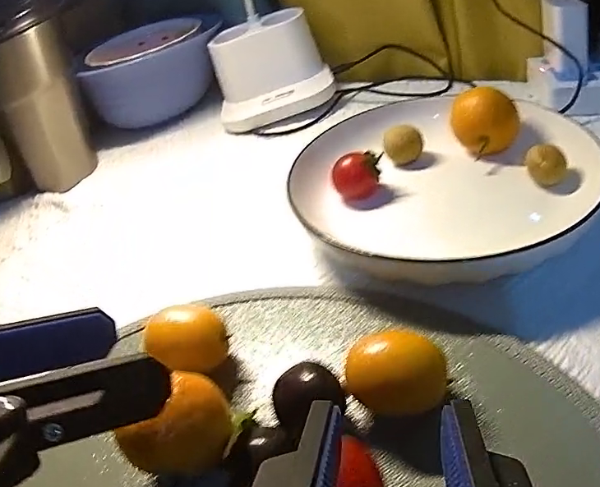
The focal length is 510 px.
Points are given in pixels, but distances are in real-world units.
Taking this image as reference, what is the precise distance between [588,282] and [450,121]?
5.55 inches

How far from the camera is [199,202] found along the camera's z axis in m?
0.348

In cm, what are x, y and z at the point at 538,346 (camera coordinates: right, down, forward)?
(9.7, 4.2, 18.8)

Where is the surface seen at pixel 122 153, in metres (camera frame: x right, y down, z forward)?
(-0.170, -0.086, 0.454)

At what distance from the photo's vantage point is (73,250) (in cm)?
33.6

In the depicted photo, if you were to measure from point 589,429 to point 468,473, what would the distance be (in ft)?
0.328

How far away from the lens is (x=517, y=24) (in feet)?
1.137

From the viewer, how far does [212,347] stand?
205 mm

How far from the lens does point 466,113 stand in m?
0.288

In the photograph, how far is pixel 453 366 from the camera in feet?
0.624

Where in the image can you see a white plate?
(562, 231)

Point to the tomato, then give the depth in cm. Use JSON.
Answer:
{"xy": [358, 481], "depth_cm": 13.6}

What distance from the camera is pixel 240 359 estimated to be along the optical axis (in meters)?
0.222

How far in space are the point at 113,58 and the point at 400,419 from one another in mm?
453

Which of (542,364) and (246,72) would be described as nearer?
(542,364)

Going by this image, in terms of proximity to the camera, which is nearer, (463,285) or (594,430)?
(594,430)

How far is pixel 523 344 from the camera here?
19.0 centimetres

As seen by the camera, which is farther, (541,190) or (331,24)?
(331,24)

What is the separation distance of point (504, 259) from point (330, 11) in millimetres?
333
